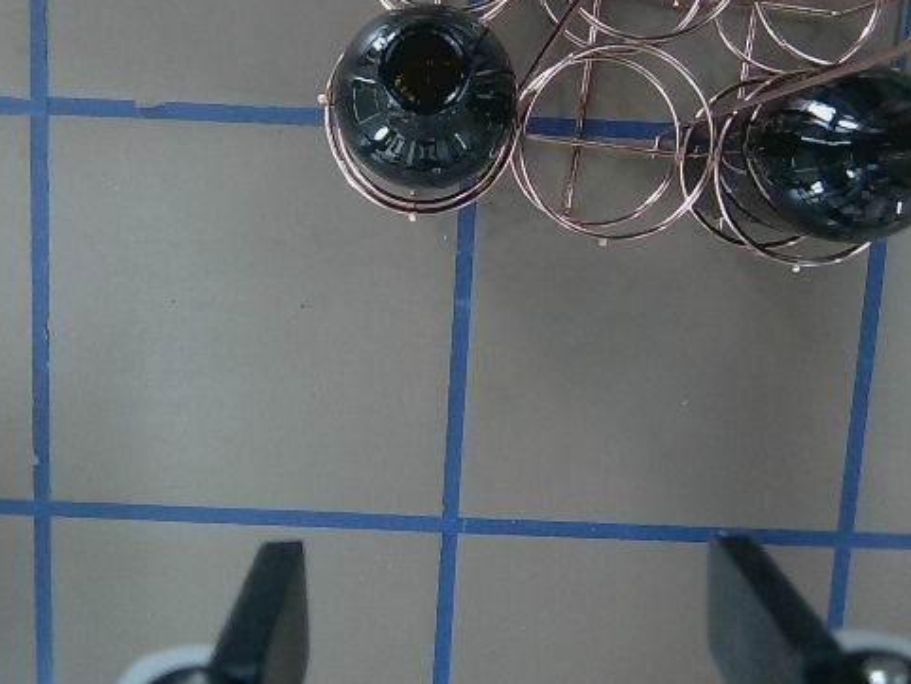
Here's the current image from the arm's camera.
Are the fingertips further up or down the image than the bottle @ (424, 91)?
Down

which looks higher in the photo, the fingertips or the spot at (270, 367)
The spot at (270, 367)

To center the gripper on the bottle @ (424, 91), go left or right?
Left

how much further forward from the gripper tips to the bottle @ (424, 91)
0.091 meters

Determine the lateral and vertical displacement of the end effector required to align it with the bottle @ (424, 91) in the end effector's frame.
Left 0.016 meters and up 0.095 meters

